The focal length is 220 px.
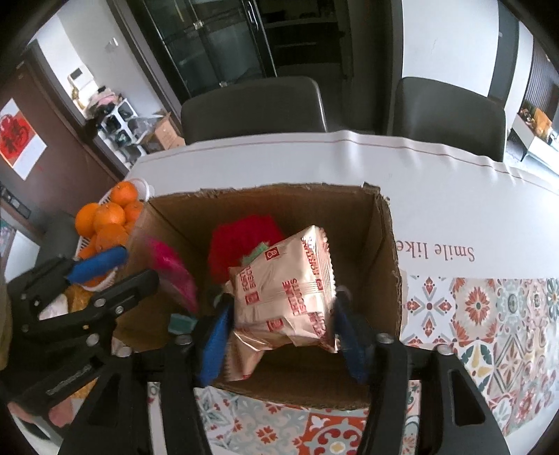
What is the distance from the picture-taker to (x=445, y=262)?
0.25 m

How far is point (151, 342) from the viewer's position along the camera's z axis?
0.18 metres

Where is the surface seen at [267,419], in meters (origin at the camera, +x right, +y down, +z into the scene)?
(-0.020, 0.226, 0.205)

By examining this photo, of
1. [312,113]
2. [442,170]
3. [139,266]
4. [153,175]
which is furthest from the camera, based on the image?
[153,175]

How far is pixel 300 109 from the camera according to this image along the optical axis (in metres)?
0.39

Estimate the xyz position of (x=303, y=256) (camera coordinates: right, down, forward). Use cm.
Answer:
(1.0, 0.7, 10.3)

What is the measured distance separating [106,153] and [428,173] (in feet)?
6.86

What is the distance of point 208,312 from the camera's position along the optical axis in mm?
274

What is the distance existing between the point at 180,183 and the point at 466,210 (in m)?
0.57

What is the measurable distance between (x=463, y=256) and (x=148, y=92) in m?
1.86

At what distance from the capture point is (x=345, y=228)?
0.636ft

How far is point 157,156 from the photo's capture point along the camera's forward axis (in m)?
0.53

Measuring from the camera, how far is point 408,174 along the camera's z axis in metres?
0.33

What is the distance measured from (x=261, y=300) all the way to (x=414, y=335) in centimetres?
23.1

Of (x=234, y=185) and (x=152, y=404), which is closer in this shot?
(x=152, y=404)

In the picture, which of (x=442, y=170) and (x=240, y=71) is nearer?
(x=442, y=170)

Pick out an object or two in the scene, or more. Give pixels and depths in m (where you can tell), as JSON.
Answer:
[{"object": "patterned mat", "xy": [489, 322]}, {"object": "tan fortune biscuit bag", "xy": [290, 280], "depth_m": 0.099}, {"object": "blurred red hawthorn snack bag", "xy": [175, 270]}, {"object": "open cardboard box", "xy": [384, 252], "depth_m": 0.141}]

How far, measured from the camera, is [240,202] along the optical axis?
0.18 meters
